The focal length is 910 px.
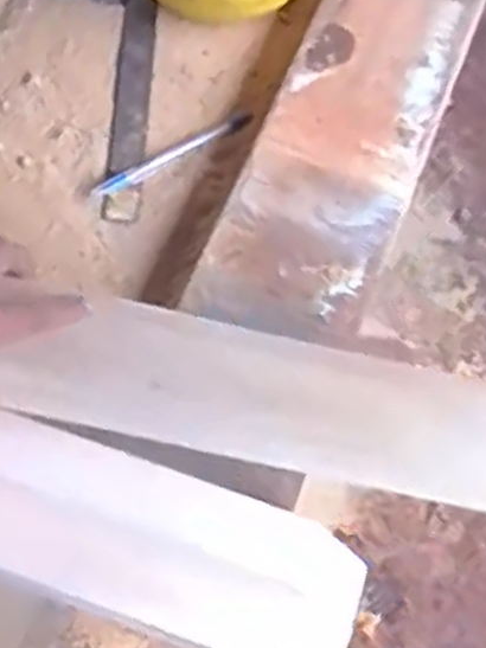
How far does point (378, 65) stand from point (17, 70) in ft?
0.939

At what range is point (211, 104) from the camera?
75.7 centimetres

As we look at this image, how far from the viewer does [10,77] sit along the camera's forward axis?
2.426 ft

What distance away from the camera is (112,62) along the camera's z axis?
755 mm

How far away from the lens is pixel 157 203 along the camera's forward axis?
704 mm

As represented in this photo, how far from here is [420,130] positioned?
73.0cm

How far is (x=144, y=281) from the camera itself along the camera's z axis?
2.197 ft

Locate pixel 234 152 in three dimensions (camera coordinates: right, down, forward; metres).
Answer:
(-0.010, -0.132, 0.731)

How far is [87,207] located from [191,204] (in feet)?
0.259

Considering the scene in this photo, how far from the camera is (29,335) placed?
504 millimetres

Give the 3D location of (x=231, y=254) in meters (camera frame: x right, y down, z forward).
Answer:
(-0.010, -0.048, 0.657)

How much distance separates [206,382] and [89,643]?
0.166m

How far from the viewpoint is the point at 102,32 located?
767mm

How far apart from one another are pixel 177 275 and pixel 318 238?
0.104 meters

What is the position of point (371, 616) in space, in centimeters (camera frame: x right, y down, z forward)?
(19.0, 44.0, 137.1)

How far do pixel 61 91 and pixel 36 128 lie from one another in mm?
39

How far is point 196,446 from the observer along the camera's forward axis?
51.1cm
